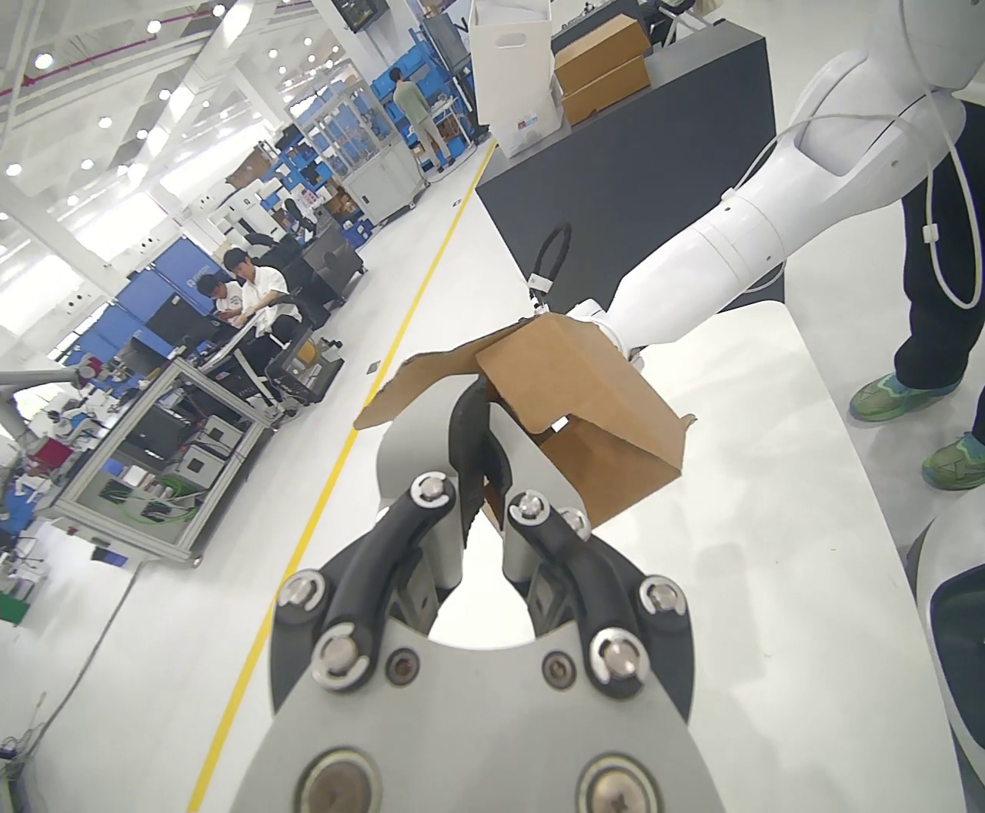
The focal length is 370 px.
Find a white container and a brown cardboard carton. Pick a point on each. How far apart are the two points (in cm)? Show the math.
White container: at (508, 32), depth ~ 83.6 cm
Brown cardboard carton: at (617, 41), depth ~ 79.1 cm
Offset across the image ~ 25.8 cm
Depth offset = 83.6 - 79.1 = 4.5 cm
Straight-line distance = sqrt(offset across the image**2 + depth offset**2) = sqrt(25.8**2 + 4.5**2) = 26.2 cm
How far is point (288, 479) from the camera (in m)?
2.466
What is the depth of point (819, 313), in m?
1.235
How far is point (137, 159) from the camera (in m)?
5.506
